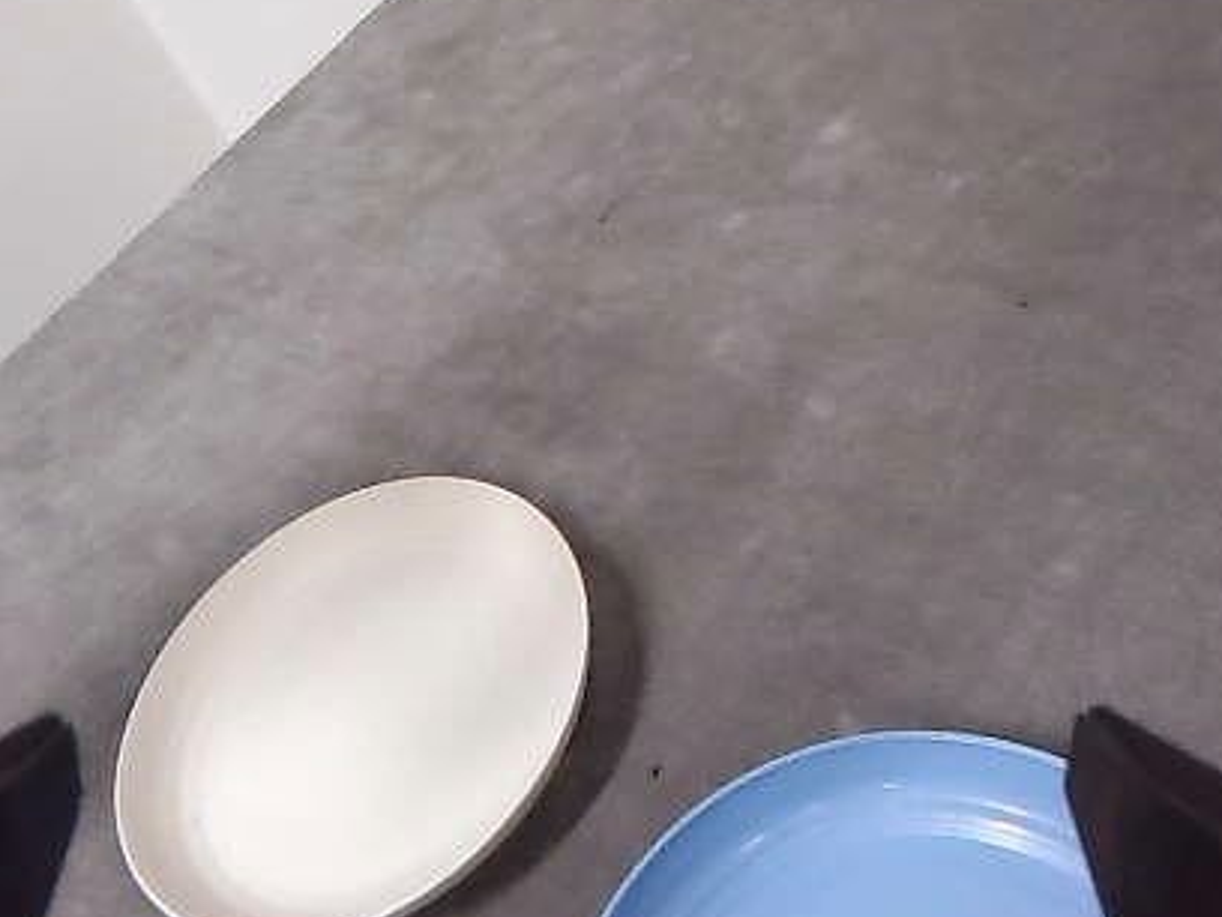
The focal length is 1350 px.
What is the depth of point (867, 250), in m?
0.605
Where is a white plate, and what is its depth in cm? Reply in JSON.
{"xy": [363, 708], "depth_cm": 53.3}
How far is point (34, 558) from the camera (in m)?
0.689
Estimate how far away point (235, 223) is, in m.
0.843
